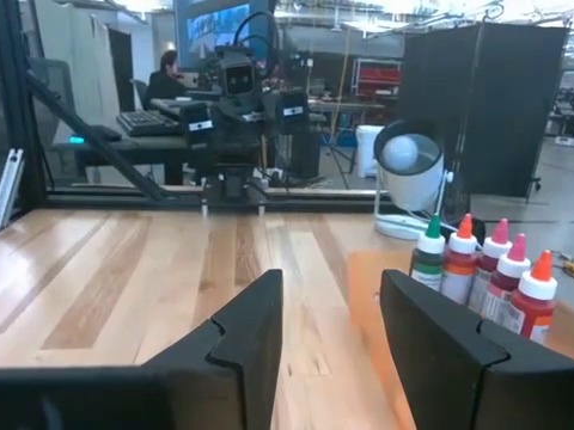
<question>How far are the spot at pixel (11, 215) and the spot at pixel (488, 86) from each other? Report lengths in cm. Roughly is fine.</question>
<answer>392 cm</answer>
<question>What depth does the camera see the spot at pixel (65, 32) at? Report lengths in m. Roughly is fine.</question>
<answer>3.69 m</answer>
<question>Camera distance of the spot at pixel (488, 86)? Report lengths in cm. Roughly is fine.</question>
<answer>358 cm</answer>
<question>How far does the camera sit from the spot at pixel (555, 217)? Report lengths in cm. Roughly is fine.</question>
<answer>357 cm</answer>
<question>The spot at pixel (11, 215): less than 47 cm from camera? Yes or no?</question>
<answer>no</answer>
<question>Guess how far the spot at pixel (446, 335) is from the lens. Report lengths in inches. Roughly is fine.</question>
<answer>3 in</answer>
